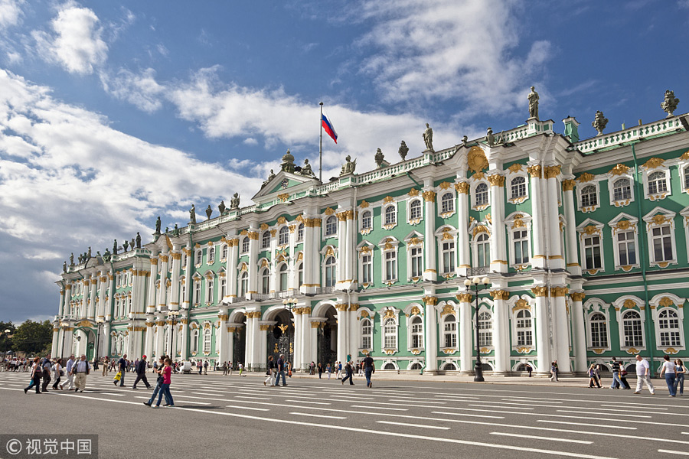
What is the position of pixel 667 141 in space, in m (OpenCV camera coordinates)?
(19.69, -5.38, 36.16)

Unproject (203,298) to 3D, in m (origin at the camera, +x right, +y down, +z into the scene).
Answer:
(-15.23, 7.47, 64.06)

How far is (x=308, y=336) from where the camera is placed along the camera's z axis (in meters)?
51.4

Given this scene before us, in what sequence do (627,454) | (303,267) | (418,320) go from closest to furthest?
(627,454), (418,320), (303,267)

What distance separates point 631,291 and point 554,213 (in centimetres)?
660

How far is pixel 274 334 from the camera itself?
57406 mm

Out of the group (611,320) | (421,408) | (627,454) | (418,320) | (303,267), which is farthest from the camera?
(303,267)

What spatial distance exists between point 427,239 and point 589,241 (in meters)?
11.1

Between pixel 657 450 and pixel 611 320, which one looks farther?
pixel 611 320

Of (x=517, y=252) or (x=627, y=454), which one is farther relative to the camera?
(x=517, y=252)

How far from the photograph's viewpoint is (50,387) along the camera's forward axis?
3089 centimetres

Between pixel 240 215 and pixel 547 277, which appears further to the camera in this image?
pixel 240 215

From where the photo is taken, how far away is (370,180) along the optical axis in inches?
1955

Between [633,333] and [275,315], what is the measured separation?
31.9m

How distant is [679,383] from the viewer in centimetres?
2802

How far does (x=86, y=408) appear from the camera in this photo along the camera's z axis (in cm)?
1814

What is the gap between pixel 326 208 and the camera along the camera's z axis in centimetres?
5275

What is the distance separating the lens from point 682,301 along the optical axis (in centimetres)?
3475

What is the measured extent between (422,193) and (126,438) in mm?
36177

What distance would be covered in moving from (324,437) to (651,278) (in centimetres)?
3064

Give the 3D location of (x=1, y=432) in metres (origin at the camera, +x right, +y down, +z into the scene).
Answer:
(-7.46, 4.42, 12.93)

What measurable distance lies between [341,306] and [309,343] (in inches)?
213

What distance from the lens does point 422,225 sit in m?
45.2
